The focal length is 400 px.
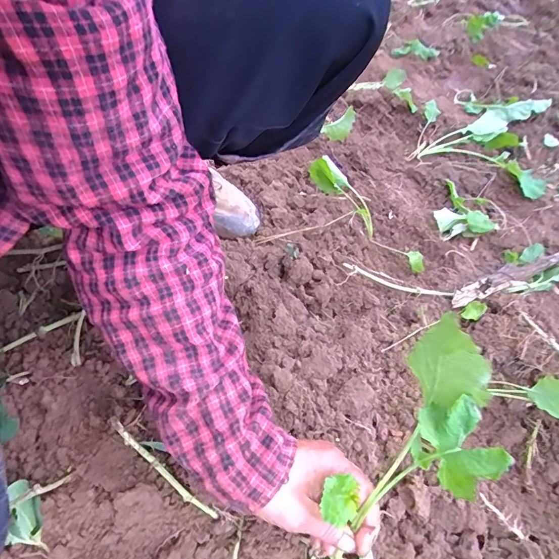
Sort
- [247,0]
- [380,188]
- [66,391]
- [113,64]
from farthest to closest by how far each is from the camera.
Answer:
[380,188] → [66,391] → [247,0] → [113,64]

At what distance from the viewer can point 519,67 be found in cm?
118.2

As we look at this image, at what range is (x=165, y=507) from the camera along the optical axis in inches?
15.48

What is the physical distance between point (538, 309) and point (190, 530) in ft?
1.69

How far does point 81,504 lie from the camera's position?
0.37m

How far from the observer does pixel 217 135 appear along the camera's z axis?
27.8 centimetres

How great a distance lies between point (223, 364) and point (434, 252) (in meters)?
0.49

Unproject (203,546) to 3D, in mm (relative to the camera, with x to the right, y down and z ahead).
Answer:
(-74, 260, 393)

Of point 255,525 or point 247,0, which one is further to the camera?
point 255,525

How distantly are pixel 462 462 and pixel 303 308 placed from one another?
12.76 inches

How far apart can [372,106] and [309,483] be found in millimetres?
876

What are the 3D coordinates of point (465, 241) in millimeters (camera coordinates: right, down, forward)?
(327, -66, 708)

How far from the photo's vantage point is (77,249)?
28.7 centimetres

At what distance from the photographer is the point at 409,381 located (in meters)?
0.50

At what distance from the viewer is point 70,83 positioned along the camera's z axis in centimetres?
18.1

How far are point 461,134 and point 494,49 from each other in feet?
2.07

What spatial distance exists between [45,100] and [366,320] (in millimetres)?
451

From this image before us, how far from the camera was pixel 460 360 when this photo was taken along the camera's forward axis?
0.26 meters

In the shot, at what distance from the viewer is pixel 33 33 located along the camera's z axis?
0.529ft

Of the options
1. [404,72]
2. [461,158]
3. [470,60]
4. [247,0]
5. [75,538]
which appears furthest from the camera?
[470,60]

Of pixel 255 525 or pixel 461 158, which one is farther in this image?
pixel 461 158

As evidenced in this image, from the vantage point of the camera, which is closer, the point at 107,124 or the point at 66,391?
the point at 107,124

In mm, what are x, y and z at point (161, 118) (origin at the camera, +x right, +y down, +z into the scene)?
(-69, -95, 237)
